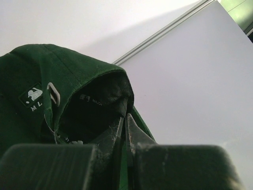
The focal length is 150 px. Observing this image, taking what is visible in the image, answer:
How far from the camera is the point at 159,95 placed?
840 mm

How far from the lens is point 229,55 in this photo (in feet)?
2.382

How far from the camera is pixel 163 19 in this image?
2.472ft

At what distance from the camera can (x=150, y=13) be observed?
656 mm

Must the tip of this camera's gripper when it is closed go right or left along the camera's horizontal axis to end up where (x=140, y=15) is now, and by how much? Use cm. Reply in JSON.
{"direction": "right", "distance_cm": 6.0}

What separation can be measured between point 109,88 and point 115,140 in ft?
0.234

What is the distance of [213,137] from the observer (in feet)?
2.402

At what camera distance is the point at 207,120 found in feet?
2.444

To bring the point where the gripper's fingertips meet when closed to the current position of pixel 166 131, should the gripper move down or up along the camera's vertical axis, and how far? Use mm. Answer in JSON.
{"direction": "down", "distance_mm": 166}

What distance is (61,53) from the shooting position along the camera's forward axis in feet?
0.480

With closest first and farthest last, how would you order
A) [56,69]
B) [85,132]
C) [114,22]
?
1. [56,69]
2. [85,132]
3. [114,22]

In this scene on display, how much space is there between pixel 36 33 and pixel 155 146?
0.570m

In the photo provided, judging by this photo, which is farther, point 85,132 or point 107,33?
point 107,33

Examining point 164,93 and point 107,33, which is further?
point 164,93

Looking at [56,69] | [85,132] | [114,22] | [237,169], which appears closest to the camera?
[56,69]

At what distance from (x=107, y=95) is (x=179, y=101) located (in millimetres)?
712

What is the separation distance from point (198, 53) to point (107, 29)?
1.550 feet

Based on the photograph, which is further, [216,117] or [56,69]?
[216,117]

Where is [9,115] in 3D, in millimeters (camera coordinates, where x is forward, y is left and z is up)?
(168, 130, -21)

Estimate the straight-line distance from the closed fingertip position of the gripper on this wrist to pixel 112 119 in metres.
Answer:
0.013

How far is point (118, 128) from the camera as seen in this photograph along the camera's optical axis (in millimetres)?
103

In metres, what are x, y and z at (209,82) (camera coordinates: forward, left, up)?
(0.751, -0.400, 0.074)

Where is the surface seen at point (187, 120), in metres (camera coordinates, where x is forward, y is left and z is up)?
(0.780, -0.303, -0.118)

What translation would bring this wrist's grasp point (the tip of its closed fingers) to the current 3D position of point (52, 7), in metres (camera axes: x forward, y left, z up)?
(0.275, 0.205, 0.270)

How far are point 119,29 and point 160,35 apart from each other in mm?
282

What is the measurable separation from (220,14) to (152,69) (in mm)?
426

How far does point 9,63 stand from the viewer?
0.173m
